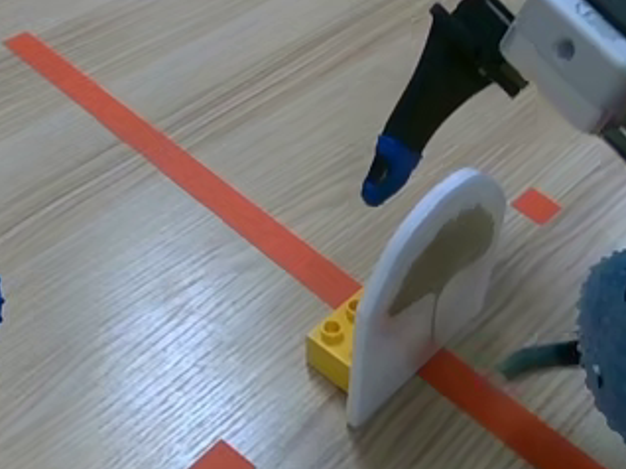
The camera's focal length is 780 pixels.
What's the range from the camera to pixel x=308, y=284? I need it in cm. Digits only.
37.3
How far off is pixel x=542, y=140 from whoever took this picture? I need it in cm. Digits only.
45.4
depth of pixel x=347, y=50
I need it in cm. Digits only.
50.6
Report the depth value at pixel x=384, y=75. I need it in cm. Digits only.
48.9
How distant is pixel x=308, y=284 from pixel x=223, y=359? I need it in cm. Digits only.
5.8
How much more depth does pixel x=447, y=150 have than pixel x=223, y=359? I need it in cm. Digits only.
10.2
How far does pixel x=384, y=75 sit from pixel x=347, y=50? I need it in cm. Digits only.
3.4
